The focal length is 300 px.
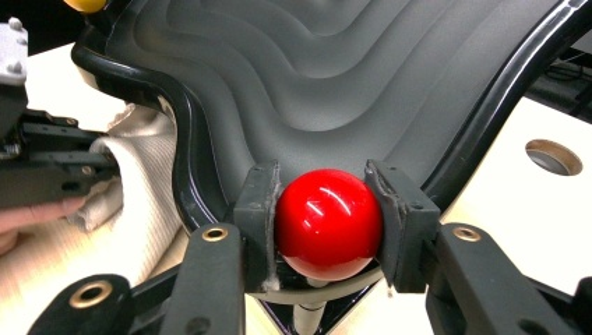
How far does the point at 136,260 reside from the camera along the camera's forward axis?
0.22 metres

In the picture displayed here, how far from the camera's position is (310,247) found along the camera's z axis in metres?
0.08

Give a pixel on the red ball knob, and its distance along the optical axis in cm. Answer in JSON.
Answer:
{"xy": [327, 222], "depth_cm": 7.6}

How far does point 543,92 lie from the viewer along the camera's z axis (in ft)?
4.71

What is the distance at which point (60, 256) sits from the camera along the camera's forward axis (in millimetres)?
226

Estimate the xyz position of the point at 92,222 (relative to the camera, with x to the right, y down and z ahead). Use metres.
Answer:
(-0.151, 0.041, 0.224)

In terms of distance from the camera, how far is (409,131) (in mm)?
115

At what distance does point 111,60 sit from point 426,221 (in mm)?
206

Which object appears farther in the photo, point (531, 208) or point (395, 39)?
point (531, 208)

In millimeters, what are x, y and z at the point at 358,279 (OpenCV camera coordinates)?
(20, 36, 97)

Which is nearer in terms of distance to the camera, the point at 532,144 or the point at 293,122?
the point at 293,122

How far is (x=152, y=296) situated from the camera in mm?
63

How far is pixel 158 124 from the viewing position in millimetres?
258

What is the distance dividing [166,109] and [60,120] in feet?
0.35

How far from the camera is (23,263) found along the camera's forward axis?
0.22 meters

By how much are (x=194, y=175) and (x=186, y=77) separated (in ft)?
0.28

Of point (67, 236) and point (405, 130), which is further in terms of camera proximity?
point (67, 236)

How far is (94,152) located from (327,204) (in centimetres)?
19.7
